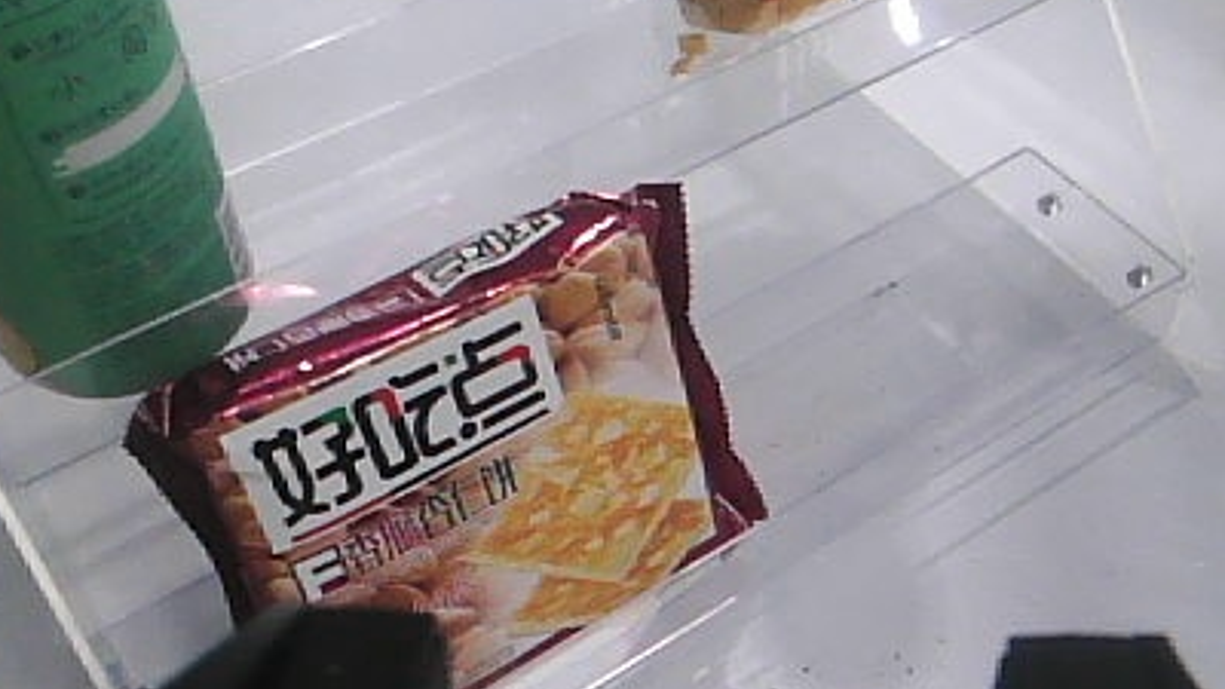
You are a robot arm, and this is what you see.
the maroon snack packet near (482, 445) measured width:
13.5 cm
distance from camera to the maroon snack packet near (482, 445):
37.4 cm
